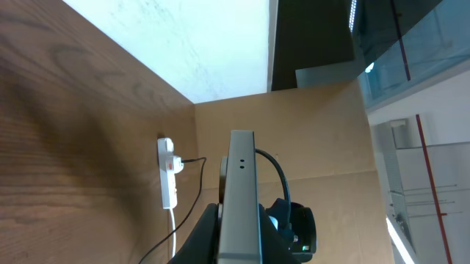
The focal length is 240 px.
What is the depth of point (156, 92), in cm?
74.0
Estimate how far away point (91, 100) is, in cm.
44.2
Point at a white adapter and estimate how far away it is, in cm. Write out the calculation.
Pixel: (170, 162)
Opposite edges: (168, 138), (175, 206)
Apparent size = √((175 - 168)² + (206 - 138)²) = 68 px
Real size ≈ 20.4 cm
Depth = focal length · real size / apparent size = 240 · 20.4 / 68 = 72.0 cm
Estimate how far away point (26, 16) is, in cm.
33.2
